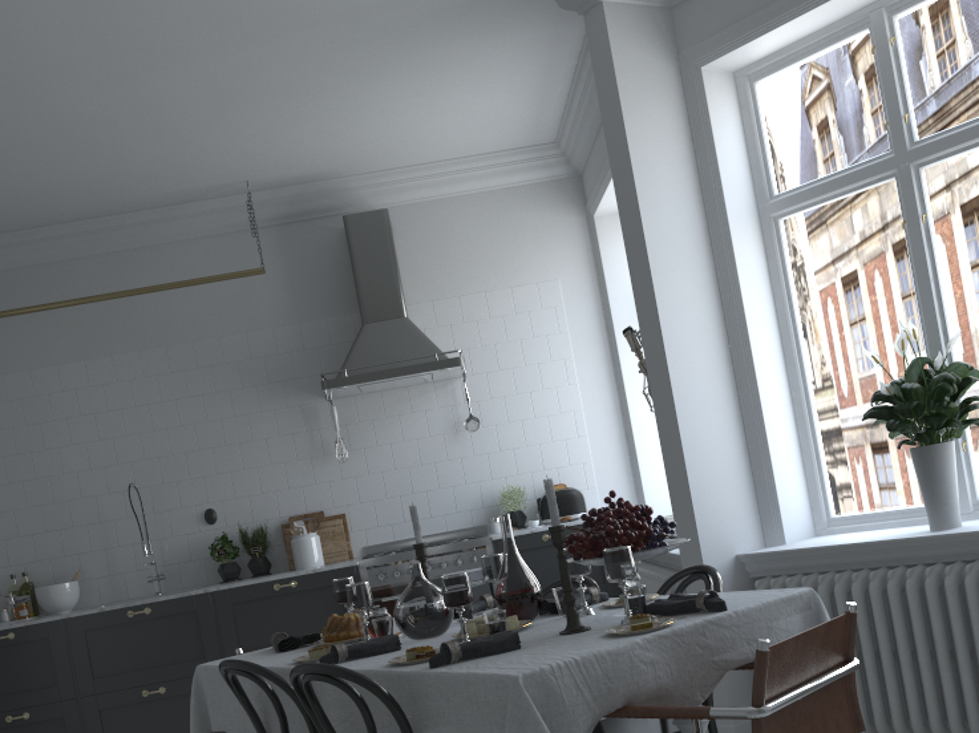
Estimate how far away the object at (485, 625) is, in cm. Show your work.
Endpoints: (456, 635), (532, 622)
Actual span ≈ 23.7 cm
Span in the image = √((532 - 456)² + (635 - 622)²) = 77 px
Focal length ≈ 1180 px
Distance = focal length · actual span / span in the image = 1180 · 23.7 / 77 = 363.2 cm
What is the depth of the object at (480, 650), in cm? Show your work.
Endpoints: (429, 659), (520, 638)
Actual span ≈ 24.4 cm
Span in the image = √((520 - 429)² + (659 - 638)²) = 93 px
Distance = focal length · actual span / span in the image = 1180 · 24.4 / 93 = 309.6 cm
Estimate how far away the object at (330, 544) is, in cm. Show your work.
Endpoints: (284, 545), (350, 533)
Actual span ≈ 41.0 cm
Span in the image = √((350 - 284)² + (545 - 533)²) = 67 px
Distance = focal length · actual span / span in the image = 1180 · 41.0 / 67 = 722.1 cm
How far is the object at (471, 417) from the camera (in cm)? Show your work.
Endpoints: (467, 381), (469, 432)
Actual span ≈ 31.3 cm
Span in the image = √((469 - 467)² + (432 - 381)²) = 51 px
Distance = focal length · actual span / span in the image = 1180 · 31.3 / 51 = 724.2 cm
